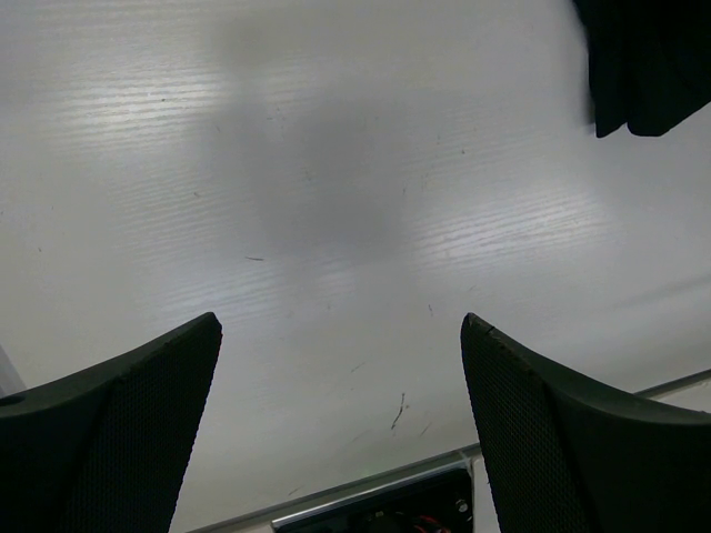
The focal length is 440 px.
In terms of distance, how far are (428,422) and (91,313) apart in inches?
11.54

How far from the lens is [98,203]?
10.47 inches

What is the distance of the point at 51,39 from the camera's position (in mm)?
230

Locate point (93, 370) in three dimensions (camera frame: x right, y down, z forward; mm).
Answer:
(-57, 22, 95)

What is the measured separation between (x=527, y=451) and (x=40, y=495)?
0.288 ft

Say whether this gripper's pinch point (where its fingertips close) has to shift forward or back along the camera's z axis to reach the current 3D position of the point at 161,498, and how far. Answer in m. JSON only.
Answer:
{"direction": "back", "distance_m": 0.045}

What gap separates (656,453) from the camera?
0.052 metres

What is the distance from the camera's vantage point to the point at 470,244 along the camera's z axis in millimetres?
340

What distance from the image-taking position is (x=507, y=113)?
305 millimetres

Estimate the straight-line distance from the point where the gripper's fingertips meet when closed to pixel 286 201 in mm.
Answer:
162

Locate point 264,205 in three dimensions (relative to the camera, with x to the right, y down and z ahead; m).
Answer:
(-0.060, -0.043, 0.291)

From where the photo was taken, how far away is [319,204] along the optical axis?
0.982 ft

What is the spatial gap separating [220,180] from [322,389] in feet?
0.612

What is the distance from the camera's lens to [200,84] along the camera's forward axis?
254 millimetres

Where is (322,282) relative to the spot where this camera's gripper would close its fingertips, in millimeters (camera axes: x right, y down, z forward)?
(-18, -8, 174)

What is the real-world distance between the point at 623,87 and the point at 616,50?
1.00 inches

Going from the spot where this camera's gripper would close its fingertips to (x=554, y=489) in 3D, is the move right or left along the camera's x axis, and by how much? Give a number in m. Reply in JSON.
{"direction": "right", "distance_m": 0.042}

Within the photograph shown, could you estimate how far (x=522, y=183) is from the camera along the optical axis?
33.0 centimetres

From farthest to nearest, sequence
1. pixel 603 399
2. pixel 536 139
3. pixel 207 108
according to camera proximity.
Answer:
1. pixel 536 139
2. pixel 207 108
3. pixel 603 399

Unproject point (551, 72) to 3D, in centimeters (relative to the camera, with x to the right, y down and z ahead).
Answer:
(13.7, -13.8, 30.2)

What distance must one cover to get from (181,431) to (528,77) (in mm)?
303

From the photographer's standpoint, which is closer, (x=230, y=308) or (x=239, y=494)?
(x=230, y=308)

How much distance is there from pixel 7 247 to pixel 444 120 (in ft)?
0.950

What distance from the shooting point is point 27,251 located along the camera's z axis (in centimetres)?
26.7

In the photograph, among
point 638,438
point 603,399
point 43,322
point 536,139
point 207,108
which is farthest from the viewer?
point 536,139

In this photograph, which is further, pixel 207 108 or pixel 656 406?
pixel 207 108
